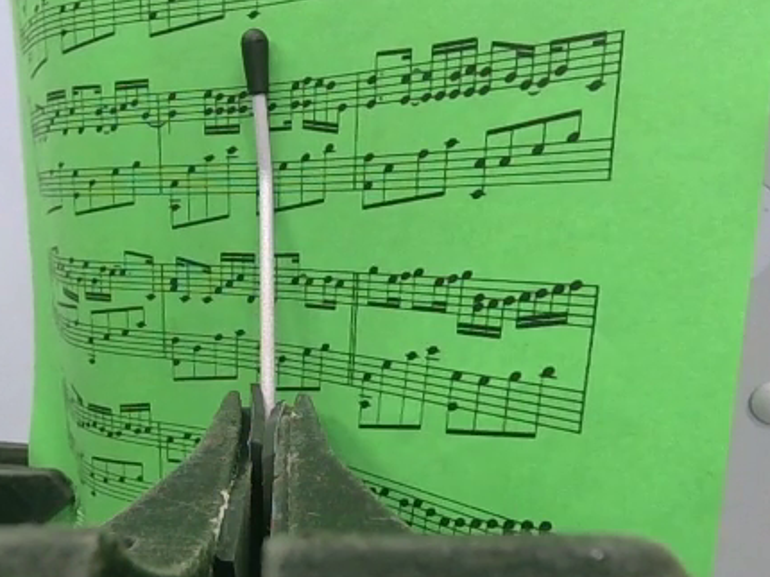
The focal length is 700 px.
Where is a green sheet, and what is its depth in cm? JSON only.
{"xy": [523, 72], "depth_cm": 13.1}
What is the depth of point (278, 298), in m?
0.161
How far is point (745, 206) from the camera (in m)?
0.121
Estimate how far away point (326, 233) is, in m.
0.153
